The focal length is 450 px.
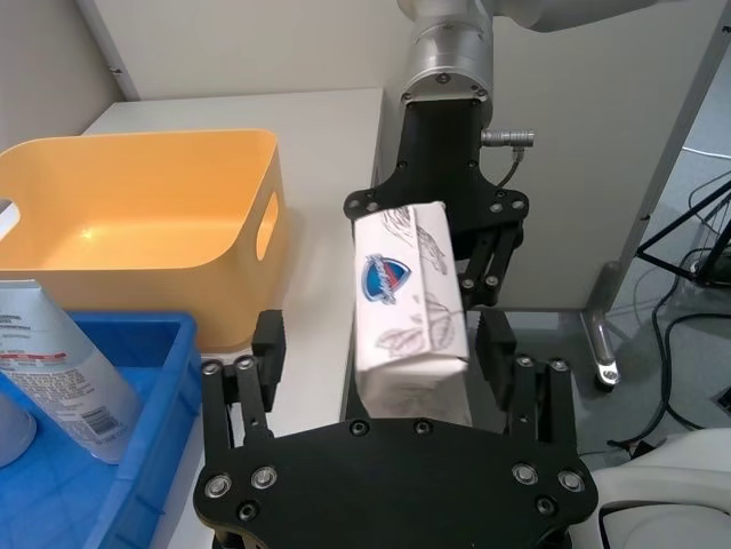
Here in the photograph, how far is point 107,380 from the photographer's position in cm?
30.3

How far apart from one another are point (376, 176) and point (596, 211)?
685 millimetres

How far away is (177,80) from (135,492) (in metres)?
0.81

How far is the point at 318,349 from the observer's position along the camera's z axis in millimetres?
424

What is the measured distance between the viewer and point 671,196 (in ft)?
6.00

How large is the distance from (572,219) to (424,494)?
1.15 metres

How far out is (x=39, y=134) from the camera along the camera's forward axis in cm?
69.5

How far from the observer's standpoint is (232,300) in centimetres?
37.0

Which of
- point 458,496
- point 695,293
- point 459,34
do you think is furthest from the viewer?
point 695,293

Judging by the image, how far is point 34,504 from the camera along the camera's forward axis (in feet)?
1.11

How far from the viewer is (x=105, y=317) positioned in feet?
1.21

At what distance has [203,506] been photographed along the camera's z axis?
3.92 inches

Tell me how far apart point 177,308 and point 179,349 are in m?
0.04

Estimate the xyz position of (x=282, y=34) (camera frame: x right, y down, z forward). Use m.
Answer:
(-0.146, -0.428, 0.795)

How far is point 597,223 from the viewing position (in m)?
1.12

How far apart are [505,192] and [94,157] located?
425mm

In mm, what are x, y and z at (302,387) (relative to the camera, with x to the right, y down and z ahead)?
(-55, 99, 397)

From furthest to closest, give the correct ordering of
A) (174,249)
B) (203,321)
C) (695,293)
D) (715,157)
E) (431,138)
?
(715,157), (695,293), (174,249), (203,321), (431,138)

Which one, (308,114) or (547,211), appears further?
(547,211)

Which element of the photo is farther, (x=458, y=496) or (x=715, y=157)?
(x=715, y=157)

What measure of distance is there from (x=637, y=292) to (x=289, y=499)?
1.74 metres

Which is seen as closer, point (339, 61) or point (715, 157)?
point (339, 61)

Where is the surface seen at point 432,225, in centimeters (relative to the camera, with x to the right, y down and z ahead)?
(2.5, -1.8, 16.3)
